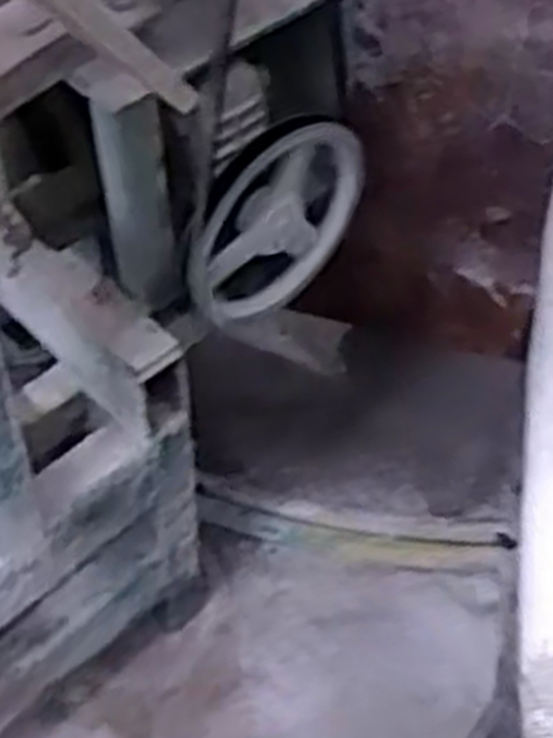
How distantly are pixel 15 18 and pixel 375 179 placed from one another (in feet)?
2.143

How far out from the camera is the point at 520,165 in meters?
1.281

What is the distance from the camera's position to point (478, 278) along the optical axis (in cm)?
145.2

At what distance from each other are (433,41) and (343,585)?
65.8 cm

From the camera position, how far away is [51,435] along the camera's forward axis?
1109 millimetres

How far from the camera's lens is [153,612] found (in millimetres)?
1308

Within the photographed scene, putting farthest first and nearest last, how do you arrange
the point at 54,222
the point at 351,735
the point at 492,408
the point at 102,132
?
1. the point at 492,408
2. the point at 351,735
3. the point at 54,222
4. the point at 102,132

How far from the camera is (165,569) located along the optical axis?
1239 millimetres

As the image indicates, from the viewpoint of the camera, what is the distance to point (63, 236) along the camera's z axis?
3.120ft

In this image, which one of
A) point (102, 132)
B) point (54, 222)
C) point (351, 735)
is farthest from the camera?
point (351, 735)

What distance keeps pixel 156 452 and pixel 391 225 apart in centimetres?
52.6

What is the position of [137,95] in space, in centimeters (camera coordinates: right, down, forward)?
(-10.7, -20.9, 83.9)

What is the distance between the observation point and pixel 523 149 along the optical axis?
1260 millimetres

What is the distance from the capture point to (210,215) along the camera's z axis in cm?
92.1

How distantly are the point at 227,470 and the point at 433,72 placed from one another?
56.2 centimetres

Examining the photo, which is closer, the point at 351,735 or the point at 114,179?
the point at 114,179

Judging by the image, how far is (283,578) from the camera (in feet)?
4.616

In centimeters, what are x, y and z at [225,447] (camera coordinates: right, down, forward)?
(-6.5, 9.7, 145.9)

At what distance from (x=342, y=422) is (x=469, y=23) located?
0.610 m

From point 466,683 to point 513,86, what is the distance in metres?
0.678

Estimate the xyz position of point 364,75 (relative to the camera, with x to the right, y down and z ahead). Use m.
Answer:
(0.099, -0.325, 1.219)
